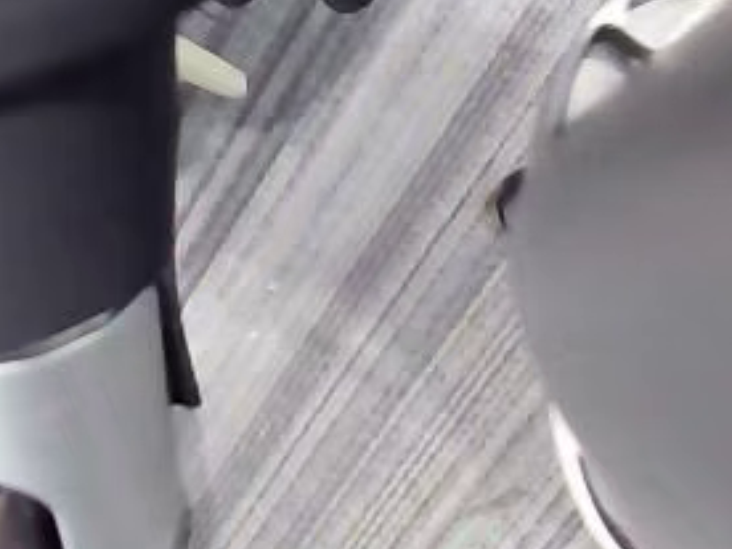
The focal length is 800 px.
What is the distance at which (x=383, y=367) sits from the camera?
2.051 feet

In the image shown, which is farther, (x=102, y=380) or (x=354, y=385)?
(x=354, y=385)

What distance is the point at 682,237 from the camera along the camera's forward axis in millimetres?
112

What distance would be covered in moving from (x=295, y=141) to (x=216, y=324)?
16.1cm

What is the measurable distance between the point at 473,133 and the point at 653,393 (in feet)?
1.619

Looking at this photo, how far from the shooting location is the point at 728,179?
10.6 cm

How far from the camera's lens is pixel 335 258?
0.617 meters

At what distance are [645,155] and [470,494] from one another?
533mm

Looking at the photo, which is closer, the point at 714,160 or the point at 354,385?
the point at 714,160

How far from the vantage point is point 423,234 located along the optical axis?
1.988 ft

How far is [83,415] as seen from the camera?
0.061 metres

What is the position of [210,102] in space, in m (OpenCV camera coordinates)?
(-0.122, -0.137, 0.612)

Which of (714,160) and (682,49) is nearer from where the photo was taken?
(714,160)

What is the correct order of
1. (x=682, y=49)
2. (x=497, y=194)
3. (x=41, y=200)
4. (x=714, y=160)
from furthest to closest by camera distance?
(x=497, y=194) → (x=682, y=49) → (x=714, y=160) → (x=41, y=200)

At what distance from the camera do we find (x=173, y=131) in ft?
0.208

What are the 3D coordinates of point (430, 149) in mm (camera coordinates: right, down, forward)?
(46, -92, 597)

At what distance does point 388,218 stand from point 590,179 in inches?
18.45

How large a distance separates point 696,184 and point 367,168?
19.64 inches

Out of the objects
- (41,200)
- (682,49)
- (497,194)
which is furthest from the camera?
(497,194)

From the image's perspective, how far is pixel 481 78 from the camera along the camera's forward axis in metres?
0.585

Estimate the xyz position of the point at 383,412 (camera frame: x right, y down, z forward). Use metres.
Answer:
(0.010, 0.102, 0.630)

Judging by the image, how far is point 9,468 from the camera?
0.194ft

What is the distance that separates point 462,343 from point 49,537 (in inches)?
21.99
